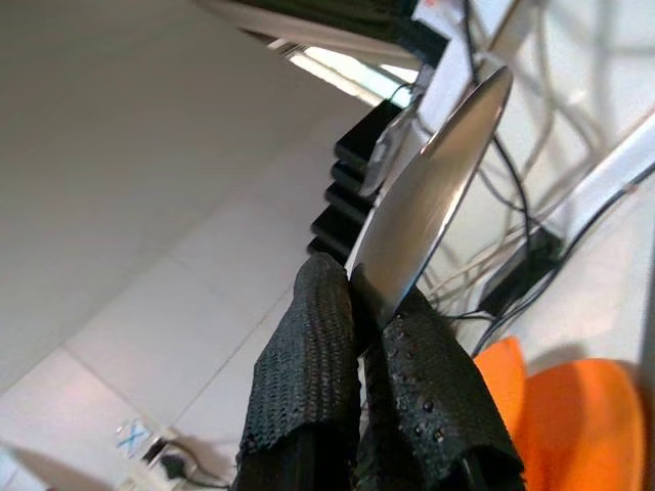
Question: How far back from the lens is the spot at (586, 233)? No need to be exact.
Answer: 46 cm

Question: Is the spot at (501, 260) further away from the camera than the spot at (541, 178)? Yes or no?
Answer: Yes

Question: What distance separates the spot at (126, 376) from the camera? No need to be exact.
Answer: 85 cm

